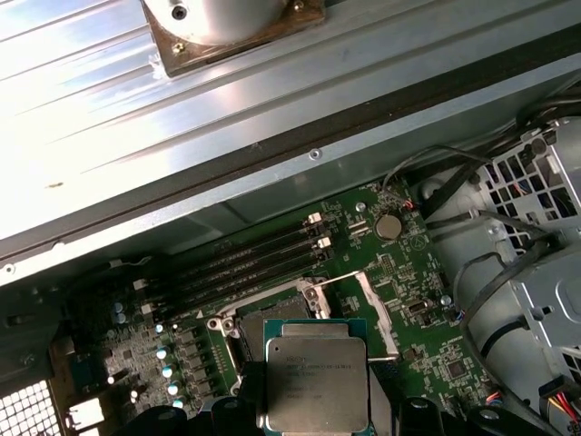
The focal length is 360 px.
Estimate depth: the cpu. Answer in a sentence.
From where the picture was taken, the cpu is about 14.8 centimetres away.

